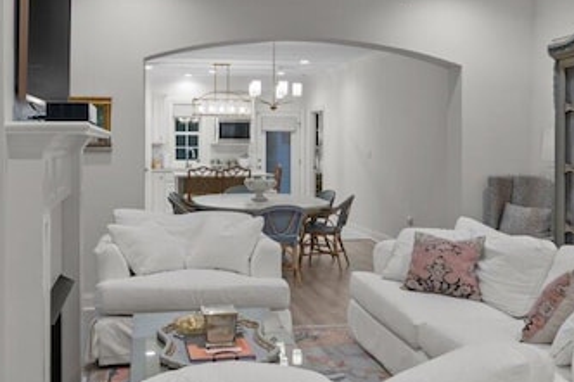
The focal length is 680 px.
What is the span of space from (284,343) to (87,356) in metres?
1.87

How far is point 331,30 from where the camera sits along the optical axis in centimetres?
596

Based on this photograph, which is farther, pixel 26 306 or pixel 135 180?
pixel 135 180

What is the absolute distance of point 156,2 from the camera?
5.60 m

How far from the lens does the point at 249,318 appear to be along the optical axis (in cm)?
356

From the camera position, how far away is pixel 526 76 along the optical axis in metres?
6.47

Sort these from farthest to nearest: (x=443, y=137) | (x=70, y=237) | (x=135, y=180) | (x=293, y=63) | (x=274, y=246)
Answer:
(x=293, y=63) → (x=443, y=137) → (x=135, y=180) → (x=274, y=246) → (x=70, y=237)

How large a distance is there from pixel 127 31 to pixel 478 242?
10.7 ft

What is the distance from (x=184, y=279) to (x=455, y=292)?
1656 mm

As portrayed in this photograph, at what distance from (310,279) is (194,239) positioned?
239cm

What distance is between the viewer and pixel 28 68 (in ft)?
7.69

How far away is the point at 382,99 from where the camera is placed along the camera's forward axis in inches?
368

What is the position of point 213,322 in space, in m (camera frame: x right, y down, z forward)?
(-0.32, 0.56, 2.98)

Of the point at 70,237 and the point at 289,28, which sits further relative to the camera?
the point at 289,28

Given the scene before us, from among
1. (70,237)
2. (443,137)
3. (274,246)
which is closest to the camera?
(70,237)

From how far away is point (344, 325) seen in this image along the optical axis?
5.30m

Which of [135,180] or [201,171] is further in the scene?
[201,171]

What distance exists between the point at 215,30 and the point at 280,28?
22.7 inches

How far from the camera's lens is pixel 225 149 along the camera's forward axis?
12.9 meters

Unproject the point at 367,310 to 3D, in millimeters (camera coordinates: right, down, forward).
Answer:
(507, 751, 4469)

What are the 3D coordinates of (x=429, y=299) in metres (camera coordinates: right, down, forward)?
(0.81, 0.61, 4.01)

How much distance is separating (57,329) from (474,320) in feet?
6.79

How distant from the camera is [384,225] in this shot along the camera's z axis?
9.36 meters
